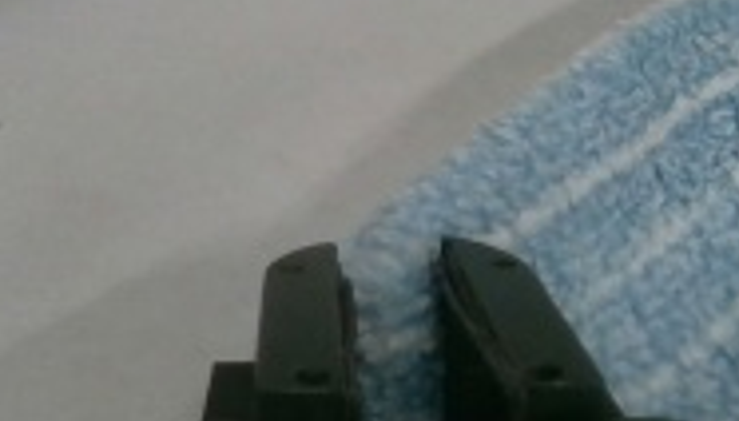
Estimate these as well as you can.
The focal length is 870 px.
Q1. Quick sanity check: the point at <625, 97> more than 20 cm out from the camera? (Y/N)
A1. N

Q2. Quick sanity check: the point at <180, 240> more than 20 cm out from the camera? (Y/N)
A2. N

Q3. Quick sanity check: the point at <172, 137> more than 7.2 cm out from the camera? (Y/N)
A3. Y

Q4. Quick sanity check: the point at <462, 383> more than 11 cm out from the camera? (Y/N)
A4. N

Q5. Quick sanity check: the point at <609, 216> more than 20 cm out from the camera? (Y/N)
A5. N

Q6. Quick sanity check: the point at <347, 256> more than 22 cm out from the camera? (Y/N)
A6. N

